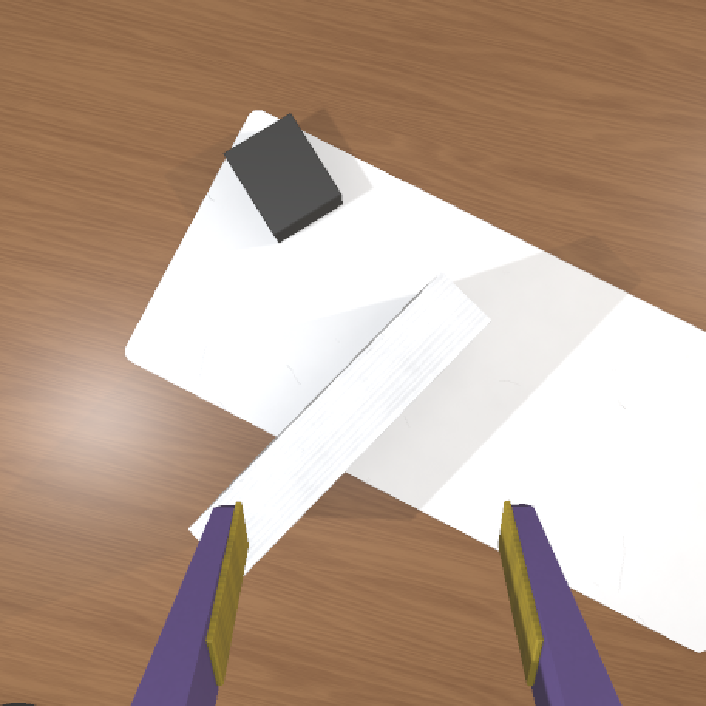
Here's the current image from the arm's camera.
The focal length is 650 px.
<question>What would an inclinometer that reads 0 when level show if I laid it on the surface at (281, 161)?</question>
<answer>Approx. 0°.</answer>
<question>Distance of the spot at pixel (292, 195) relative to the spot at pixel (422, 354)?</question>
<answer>Approx. 7 in.</answer>
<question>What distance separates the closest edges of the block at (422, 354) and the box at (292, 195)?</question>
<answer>Approx. 4 in.</answer>
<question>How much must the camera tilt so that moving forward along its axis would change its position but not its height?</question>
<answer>Approx. 90°.</answer>
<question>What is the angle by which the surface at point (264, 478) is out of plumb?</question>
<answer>Approx. 90°.</answer>
